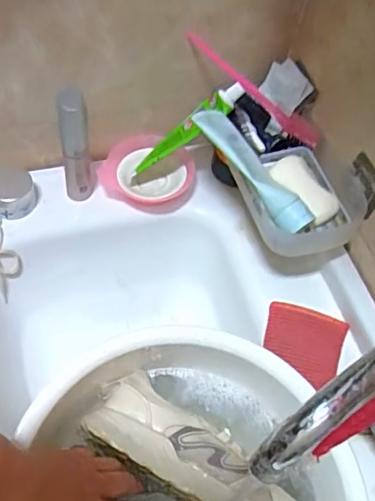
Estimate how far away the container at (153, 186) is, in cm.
70.8
